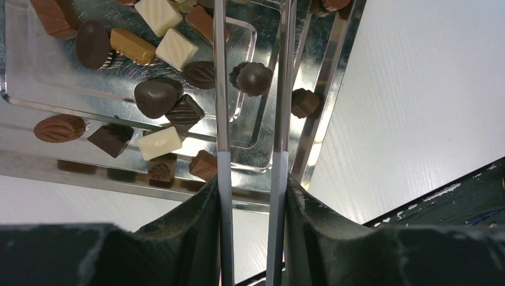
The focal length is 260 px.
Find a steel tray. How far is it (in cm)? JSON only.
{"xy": [53, 86], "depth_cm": 21.8}
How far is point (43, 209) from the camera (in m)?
0.248
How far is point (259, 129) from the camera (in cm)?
25.1
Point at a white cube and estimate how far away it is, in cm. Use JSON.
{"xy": [175, 50], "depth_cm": 20.6}
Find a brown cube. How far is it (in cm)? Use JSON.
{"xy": [204, 162], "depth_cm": 23.8}
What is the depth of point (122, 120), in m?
0.233
